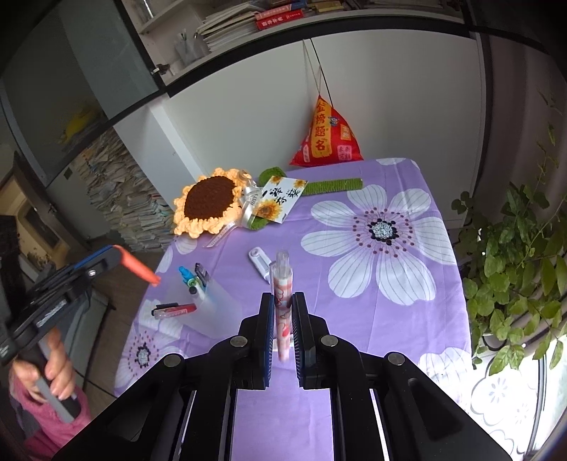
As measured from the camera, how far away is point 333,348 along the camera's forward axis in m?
0.074

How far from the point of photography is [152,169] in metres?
0.749

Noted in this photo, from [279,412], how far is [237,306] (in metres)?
0.164

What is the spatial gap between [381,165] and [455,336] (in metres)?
0.371

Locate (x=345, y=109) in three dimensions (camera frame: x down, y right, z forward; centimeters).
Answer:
(-39.1, 18.8, 54.0)

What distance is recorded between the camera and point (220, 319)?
0.860ft

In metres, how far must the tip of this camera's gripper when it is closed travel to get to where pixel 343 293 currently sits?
0.177

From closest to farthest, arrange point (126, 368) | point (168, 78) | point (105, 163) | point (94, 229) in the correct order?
point (126, 368) < point (168, 78) < point (105, 163) < point (94, 229)

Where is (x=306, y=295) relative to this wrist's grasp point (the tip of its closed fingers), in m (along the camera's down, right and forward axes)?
(0.038, 0.033, 0.171)

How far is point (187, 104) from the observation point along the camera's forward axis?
0.583m

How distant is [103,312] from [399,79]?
79.23 inches

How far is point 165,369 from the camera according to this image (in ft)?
0.194

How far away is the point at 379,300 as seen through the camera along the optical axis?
257 mm

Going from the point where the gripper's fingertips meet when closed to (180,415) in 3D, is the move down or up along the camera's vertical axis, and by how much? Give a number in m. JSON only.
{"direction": "down", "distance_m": 0.021}

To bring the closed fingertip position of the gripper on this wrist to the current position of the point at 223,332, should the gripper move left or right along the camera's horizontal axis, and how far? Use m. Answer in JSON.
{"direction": "left", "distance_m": 0.082}

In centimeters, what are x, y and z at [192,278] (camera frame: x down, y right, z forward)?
(3.8, -9.3, 21.4)

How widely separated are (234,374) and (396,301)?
24.4 centimetres

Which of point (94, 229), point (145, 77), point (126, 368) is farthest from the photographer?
point (94, 229)

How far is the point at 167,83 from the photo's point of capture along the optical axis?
0.531 metres

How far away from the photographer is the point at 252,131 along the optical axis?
648mm

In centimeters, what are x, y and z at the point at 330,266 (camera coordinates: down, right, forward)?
(3.6, 7.2, 31.7)

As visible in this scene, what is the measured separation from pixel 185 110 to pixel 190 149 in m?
0.164

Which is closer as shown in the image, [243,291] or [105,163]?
[243,291]

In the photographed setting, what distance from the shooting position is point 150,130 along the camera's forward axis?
60.2cm

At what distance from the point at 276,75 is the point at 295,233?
473 millimetres

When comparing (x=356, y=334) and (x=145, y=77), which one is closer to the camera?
(x=356, y=334)

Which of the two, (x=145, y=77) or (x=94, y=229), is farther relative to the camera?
(x=94, y=229)
